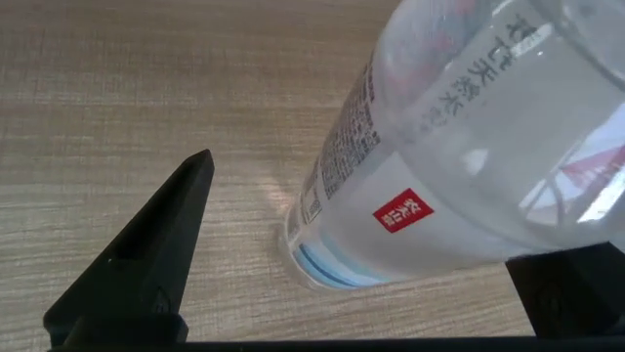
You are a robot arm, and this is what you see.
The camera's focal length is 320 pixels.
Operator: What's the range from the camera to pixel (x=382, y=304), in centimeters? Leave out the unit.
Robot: 19.6
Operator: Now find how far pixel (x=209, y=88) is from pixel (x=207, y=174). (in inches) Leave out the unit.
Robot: 4.8
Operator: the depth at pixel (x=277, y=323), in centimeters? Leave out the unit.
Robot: 17.4
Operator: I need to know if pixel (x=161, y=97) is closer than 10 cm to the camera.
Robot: no
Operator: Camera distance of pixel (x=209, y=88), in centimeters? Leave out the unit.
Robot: 21.6
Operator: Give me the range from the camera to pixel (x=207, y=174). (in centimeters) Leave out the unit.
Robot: 11.5
